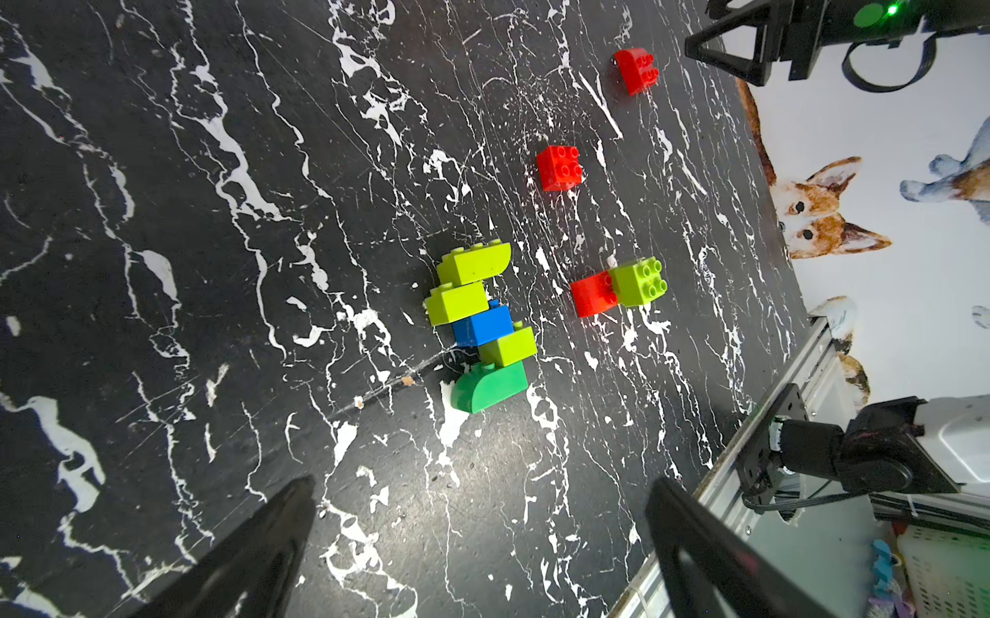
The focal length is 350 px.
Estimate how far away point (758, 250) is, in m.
0.513
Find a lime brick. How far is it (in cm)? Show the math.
Position in the image: (510, 348)
Edge pixels: (480, 358), (533, 335)
Apparent size = sqrt((533 - 480)^2 + (358 - 335)^2) = 58 px
Actual size: about 4.1 cm
Distance = focal length * actual size / apparent size = 350 * 4.1 / 58 = 24.7 cm
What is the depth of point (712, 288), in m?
0.435
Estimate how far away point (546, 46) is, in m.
0.335
